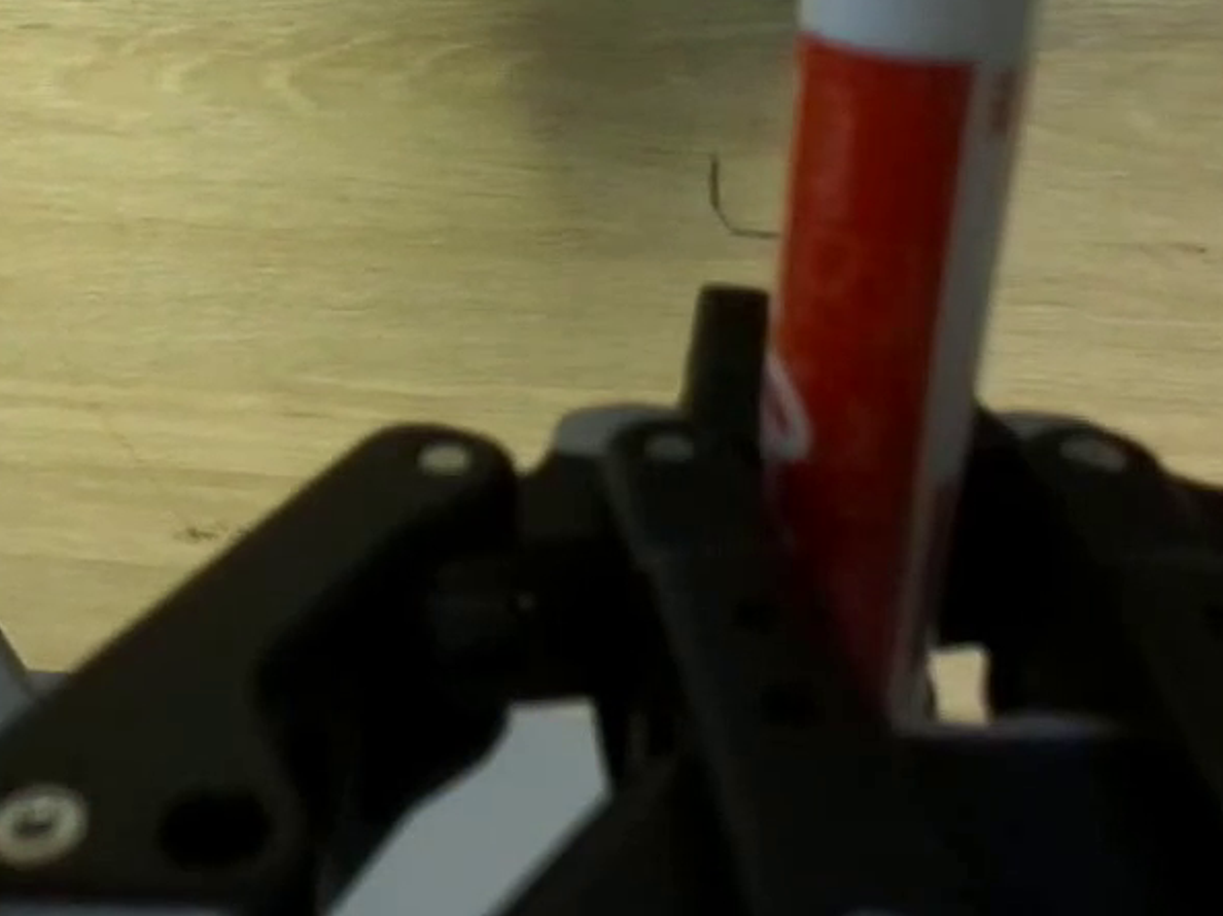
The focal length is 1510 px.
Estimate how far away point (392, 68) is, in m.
0.347
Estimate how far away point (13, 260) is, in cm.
41.6
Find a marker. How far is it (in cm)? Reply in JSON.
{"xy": [894, 184], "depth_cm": 11.9}
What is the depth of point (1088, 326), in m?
0.372
